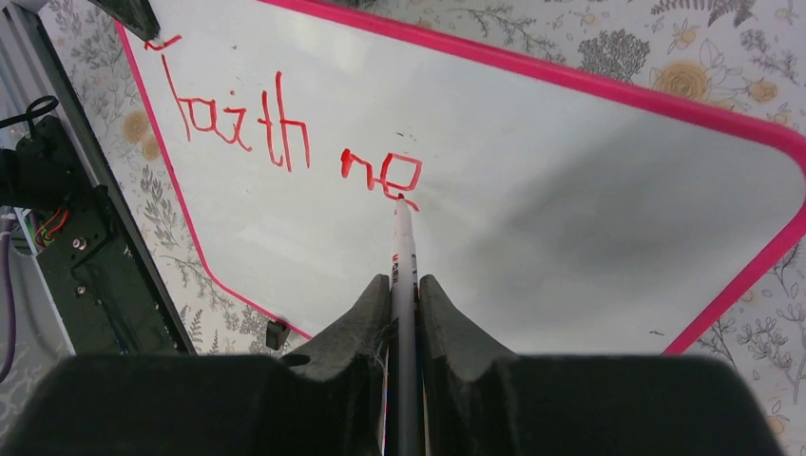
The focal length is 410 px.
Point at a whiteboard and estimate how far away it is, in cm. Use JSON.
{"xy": [603, 195], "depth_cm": 16.4}
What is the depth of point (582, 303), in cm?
20.0
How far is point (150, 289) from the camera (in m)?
0.456
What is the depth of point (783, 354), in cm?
30.0
